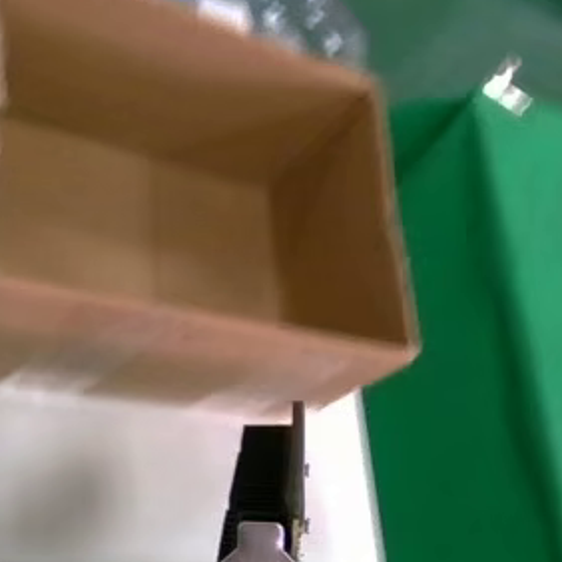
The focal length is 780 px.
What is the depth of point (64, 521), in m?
0.558
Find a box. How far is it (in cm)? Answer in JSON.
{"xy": [164, 216], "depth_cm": 67.5}
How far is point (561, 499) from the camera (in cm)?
88.0
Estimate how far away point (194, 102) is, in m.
0.612
